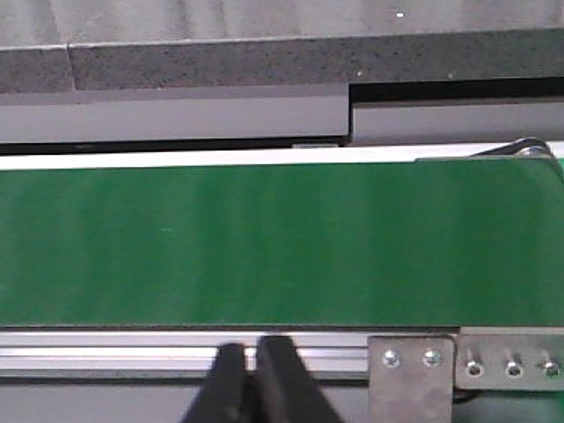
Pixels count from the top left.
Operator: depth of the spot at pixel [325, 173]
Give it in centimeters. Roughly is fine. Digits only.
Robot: 42
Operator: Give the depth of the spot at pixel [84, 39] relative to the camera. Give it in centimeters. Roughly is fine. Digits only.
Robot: 59
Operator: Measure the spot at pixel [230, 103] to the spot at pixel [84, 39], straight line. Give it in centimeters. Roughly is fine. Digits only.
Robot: 13
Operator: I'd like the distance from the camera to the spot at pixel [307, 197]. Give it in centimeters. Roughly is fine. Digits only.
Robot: 40
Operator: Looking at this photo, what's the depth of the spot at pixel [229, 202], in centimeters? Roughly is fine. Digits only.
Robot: 39
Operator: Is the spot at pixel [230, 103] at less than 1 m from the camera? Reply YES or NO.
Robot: YES
